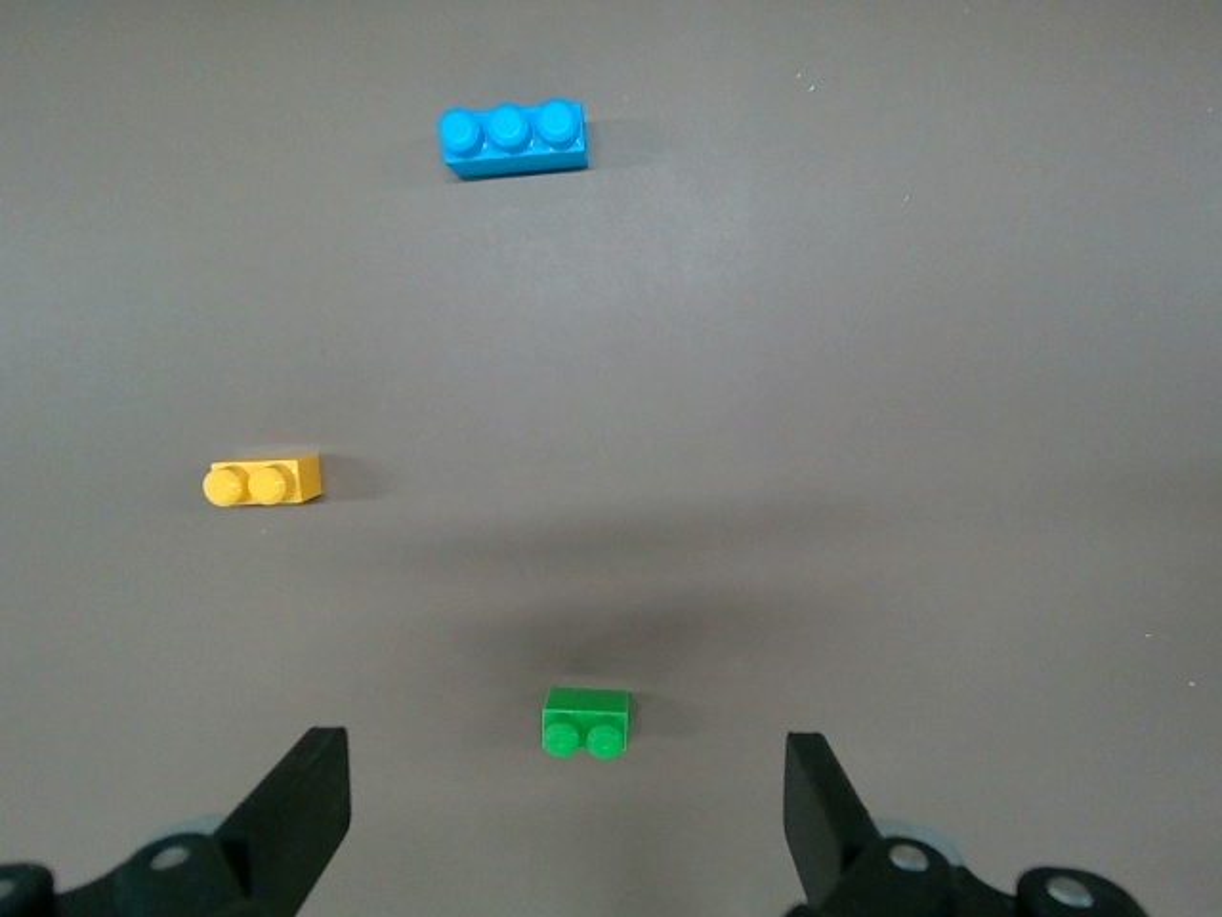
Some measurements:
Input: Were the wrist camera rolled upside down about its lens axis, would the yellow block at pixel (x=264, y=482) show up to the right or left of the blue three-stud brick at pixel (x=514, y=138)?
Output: right
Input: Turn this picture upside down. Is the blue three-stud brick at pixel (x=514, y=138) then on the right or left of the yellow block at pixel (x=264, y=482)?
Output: left
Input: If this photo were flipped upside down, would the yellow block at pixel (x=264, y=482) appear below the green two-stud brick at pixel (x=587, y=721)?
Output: yes
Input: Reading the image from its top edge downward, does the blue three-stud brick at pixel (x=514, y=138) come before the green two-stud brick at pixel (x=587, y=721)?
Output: yes
